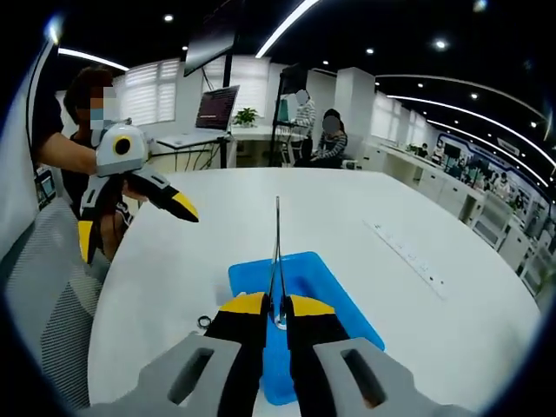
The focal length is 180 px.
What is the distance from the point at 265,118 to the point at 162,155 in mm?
2613

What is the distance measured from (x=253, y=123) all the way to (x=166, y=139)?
8.291ft

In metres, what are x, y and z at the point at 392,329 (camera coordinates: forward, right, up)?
(0.183, 0.160, -0.166)

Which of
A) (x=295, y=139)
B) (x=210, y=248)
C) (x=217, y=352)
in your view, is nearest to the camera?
(x=217, y=352)

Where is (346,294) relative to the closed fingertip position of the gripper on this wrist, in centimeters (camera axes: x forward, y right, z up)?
(6.0, 7.3, -3.3)

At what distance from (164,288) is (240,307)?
0.664 ft

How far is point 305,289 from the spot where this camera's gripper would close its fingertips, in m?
0.136

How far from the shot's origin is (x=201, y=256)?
28.4cm

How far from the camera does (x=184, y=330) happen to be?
0.548ft

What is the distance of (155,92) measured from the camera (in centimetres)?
280.4

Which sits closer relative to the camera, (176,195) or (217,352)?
(217,352)

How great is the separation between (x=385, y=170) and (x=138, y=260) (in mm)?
3382

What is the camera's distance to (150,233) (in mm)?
312

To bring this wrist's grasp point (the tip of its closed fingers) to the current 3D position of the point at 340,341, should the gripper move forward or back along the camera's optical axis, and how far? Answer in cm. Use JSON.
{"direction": "back", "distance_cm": 6.9}

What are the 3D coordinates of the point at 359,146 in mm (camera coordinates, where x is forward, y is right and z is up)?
(2086, 1026, 843)

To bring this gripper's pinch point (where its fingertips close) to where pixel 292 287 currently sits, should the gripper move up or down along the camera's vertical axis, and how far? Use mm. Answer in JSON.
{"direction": "down", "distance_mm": 47}

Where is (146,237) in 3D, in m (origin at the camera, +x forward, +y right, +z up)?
(0.297, -0.266, -0.051)

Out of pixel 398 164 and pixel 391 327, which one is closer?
pixel 391 327

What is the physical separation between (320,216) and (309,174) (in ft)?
1.137

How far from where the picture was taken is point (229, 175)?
641 mm

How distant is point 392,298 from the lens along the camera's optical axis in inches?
9.19

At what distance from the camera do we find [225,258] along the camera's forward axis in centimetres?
29.0

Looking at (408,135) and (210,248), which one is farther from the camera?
(408,135)

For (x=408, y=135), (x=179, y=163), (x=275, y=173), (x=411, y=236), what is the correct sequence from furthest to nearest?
(x=408, y=135) → (x=179, y=163) → (x=275, y=173) → (x=411, y=236)

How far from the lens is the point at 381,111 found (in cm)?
405.0

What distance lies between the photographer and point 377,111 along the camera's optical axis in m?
4.021

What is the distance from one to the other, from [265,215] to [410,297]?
35.3cm
